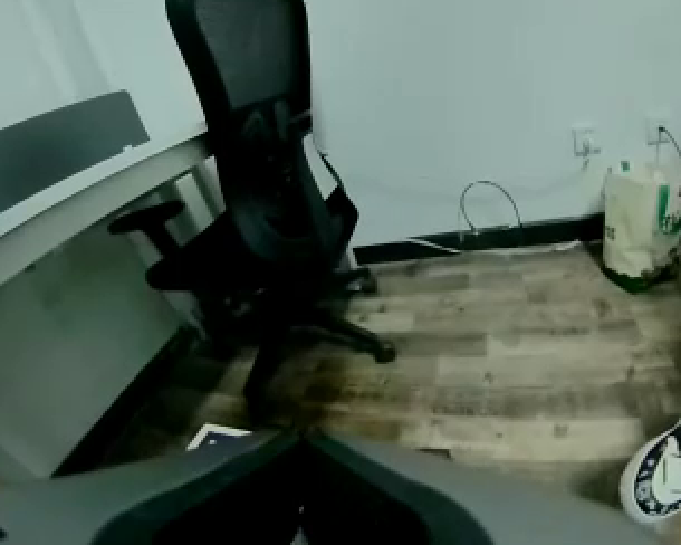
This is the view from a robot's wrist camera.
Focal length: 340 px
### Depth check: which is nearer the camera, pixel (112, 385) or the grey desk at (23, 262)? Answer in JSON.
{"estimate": "grey desk at (23, 262)"}

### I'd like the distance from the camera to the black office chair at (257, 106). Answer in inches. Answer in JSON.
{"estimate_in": 27.0}

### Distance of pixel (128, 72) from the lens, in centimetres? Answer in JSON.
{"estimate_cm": 102.1}

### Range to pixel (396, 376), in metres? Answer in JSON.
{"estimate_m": 0.901}

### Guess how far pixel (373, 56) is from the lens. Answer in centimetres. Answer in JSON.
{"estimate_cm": 94.9}

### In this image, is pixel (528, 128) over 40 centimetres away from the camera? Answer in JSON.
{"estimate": true}

